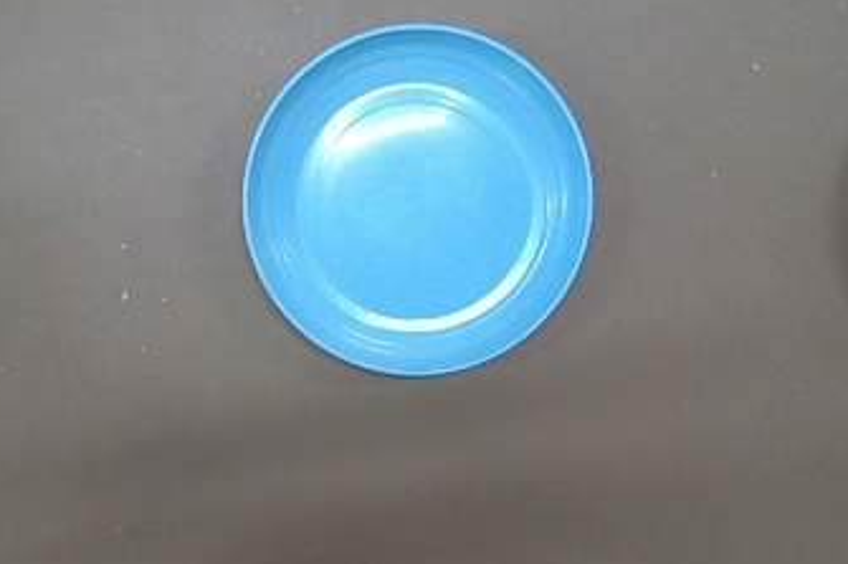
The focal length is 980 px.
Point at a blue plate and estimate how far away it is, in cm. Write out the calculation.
Pixel: (416, 170)
Opposite edges: (293, 323), (540, 76)
Span in the image = sqrt((540 - 293)^2 + (323 - 76)^2) = 349 px
True span: about 19.7 cm
Distance = focal length * true span / span in the image = 980 * 19.7 / 349 = 55.3 cm
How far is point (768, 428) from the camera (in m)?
0.595
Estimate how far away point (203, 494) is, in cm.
59.7
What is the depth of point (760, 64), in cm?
57.1
